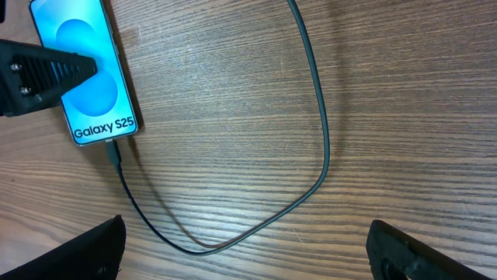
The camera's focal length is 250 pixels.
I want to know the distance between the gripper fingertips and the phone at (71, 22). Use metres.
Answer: 0.274 metres
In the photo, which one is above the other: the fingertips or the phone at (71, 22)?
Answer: the phone at (71, 22)
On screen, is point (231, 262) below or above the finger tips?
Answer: below
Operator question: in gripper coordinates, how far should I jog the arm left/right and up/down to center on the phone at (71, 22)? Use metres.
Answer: left 0.174 metres / up 0.074 metres
